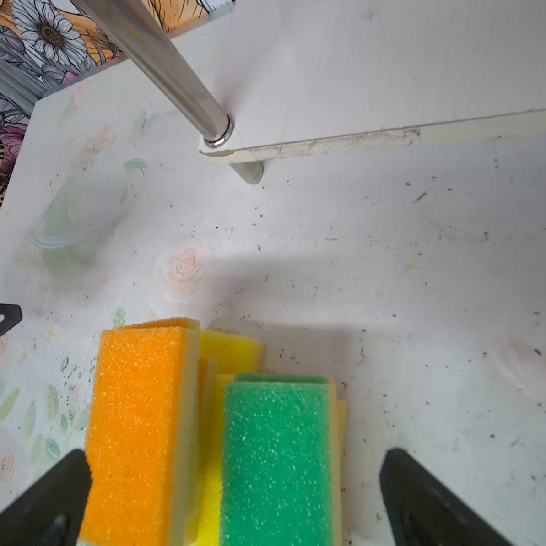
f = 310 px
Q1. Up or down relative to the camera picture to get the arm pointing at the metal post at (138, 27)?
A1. up

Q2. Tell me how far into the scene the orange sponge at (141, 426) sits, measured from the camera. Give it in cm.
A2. 17.7

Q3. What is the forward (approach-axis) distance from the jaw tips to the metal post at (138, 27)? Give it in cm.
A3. 16.1

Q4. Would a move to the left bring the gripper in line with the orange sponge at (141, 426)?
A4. yes

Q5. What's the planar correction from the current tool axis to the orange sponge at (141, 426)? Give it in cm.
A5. 5.5 left / 5.8 down

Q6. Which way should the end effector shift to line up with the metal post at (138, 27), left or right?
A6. left

